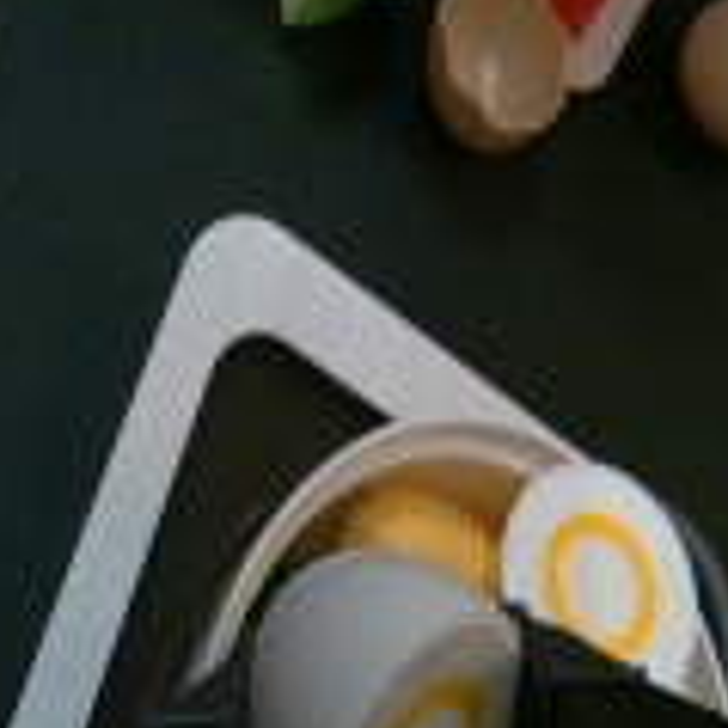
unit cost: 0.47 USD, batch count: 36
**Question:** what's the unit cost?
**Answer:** 0.47 USD

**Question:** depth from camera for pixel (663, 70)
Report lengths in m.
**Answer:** That's 0.332 m.

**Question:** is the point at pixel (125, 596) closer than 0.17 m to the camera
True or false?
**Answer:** False

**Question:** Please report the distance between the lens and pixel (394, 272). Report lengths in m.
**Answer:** 0.275 m.

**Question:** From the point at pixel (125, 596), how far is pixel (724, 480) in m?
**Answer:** The distance is about 0.192 m.

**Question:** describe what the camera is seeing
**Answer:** A round bowl holding what look like toy egg pieces and a yellow ridged item sits by a pale angular frame on a dark surface, with an eggshell half and other items at the top edge.

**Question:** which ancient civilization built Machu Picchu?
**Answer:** the Inca

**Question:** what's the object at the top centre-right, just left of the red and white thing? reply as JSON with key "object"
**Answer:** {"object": "empty brown eggshell half"}

